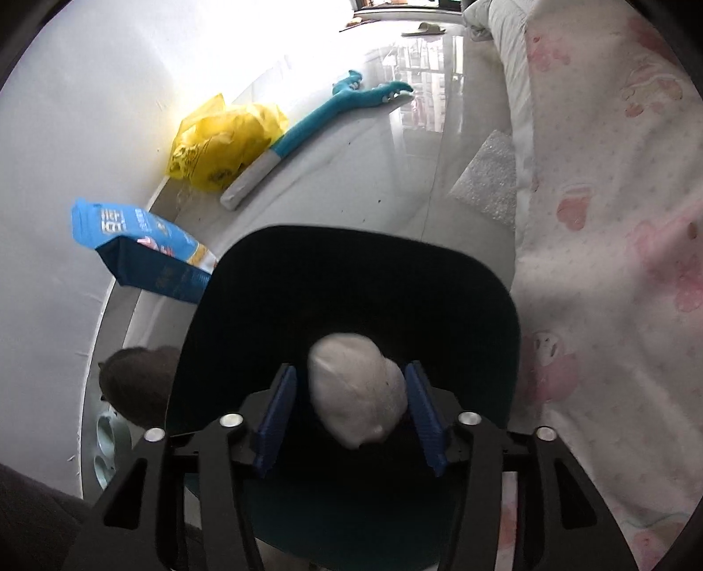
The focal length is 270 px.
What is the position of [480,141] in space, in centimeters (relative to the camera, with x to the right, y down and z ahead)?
(31.4, -35.5, 54.5)

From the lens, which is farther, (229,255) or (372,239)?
(229,255)

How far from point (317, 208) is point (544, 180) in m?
0.475

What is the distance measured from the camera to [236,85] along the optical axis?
715 millimetres

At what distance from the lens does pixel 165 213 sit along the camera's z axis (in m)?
0.636

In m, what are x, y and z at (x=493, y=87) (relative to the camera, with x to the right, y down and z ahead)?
(0.470, -0.666, 0.632)

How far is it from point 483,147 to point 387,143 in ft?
0.773

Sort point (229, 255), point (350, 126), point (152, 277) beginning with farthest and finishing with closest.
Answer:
point (350, 126) > point (152, 277) > point (229, 255)

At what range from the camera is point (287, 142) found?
62.9 cm

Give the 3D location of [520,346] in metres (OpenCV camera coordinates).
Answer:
(0.095, 0.033, 0.128)

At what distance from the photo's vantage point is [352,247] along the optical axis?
187 millimetres

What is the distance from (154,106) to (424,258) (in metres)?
0.827

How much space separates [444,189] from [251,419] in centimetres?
54.8

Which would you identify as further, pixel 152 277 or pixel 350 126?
pixel 350 126

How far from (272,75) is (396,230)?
0.943 m

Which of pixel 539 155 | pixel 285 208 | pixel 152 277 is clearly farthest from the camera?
pixel 285 208

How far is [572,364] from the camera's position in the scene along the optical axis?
89 mm

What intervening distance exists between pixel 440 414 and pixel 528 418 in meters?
0.078

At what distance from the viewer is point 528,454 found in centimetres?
5.6

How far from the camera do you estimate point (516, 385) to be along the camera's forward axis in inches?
5.25

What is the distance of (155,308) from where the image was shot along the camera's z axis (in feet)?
1.899

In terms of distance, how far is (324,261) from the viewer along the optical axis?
0.210m

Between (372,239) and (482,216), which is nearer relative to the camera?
(372,239)
